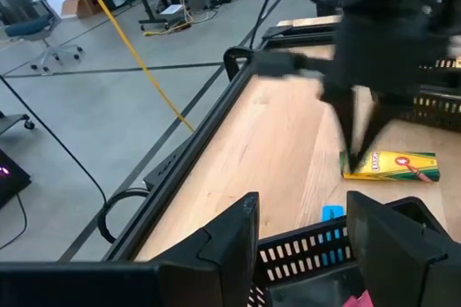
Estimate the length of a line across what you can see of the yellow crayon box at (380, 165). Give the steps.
Real size ~ 10.4 cm
Endpoints: (339, 165), (438, 166)
Size in pixels = sqrt((438 - 339)**2 + (166 - 165)**2) = 99 px
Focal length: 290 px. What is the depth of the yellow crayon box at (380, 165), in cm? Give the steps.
Distance = focal length * real size / size in pixels = 290 * 10.4 / 99 = 30.5 cm
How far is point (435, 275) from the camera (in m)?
0.056
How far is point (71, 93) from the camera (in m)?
3.232
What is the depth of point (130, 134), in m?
2.294
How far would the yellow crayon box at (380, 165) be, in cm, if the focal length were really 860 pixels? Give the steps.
Distance = focal length * real size / size in pixels = 860 * 10.4 / 99 = 90.3 cm
